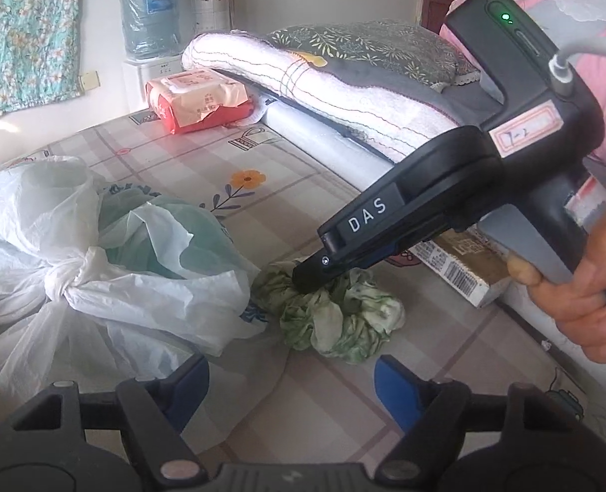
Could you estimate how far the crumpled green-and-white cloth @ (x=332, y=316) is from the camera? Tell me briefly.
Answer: 19.6 centimetres, roughly.
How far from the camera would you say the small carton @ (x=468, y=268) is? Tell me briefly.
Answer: Estimated at 24.4 centimetres.
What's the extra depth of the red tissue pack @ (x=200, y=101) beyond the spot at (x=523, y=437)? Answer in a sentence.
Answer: My estimate is 39.8 centimetres.
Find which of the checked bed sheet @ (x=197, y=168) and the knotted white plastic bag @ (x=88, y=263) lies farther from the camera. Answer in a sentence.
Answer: The checked bed sheet lies farther out.
